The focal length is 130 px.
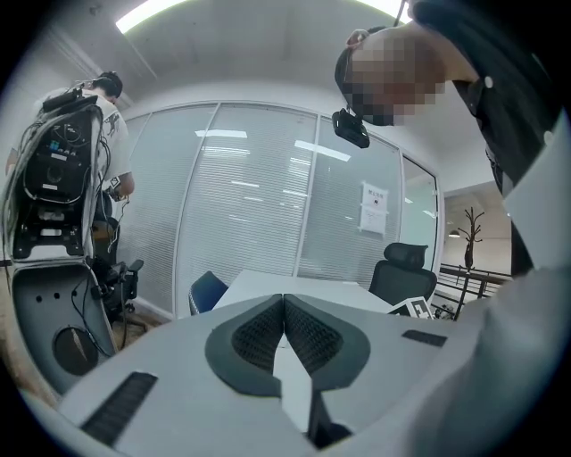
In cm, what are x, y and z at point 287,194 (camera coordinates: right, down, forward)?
(4.5, -28.2, 109.7)

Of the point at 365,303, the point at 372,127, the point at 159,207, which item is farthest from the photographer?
the point at 372,127

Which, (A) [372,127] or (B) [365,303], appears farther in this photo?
(A) [372,127]

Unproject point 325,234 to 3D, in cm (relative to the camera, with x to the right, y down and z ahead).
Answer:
(36.4, 5.3, 111.4)

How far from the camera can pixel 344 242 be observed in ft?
3.69

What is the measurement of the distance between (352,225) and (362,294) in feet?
1.94

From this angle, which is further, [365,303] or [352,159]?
[352,159]

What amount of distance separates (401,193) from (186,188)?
7.126 feet

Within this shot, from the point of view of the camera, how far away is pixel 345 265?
1.12 meters

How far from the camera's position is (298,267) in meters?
1.09

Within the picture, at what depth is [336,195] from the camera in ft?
3.70

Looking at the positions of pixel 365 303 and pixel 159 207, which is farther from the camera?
pixel 159 207

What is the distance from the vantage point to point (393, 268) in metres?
0.78

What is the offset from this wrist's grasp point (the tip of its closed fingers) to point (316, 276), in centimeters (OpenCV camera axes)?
(28.3, 36.1, 99.2)

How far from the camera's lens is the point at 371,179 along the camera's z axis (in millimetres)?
1158

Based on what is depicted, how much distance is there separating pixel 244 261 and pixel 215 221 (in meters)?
0.41

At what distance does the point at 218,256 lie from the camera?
104.9 centimetres

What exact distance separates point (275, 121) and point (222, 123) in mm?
520

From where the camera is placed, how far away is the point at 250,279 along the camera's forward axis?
2.773 ft

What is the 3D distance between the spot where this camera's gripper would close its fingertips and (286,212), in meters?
1.00

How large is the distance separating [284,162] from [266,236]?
2.124 feet

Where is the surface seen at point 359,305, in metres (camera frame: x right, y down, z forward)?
(0.428, 0.434, 0.632)

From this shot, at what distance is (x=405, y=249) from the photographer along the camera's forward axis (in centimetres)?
72.3

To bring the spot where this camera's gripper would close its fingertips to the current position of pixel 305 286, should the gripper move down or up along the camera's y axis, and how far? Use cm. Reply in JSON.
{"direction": "down", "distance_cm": 34.9}

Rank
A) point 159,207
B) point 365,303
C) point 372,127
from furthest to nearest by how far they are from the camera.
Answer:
1. point 372,127
2. point 159,207
3. point 365,303

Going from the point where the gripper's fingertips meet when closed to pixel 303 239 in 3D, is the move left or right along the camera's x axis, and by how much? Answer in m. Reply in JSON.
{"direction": "right", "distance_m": 0.168}

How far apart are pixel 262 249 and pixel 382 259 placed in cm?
117.2
